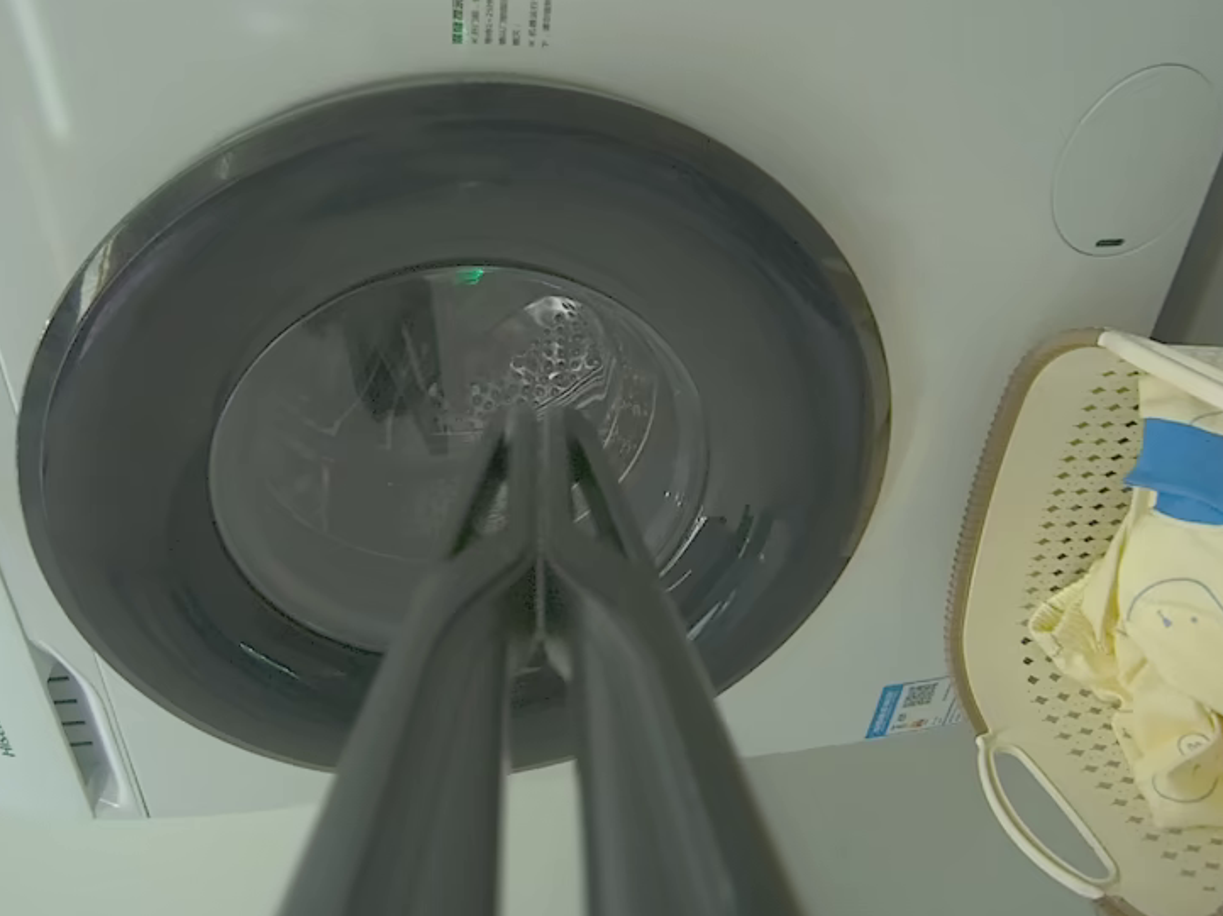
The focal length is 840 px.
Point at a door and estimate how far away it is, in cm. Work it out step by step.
Location: (136, 390)
Endpoints: (21, 491), (874, 323)
Size in the image = sqrt((874 - 21)**2 + (491 - 323)**2) = 869 px
Real size ~ 42.6 cm
Distance from the camera = focal length * real size / size in the image = 840 * 42.6 / 869 = 41.2 cm
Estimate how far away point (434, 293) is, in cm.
43.1
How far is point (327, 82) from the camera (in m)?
0.359
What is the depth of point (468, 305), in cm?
43.9
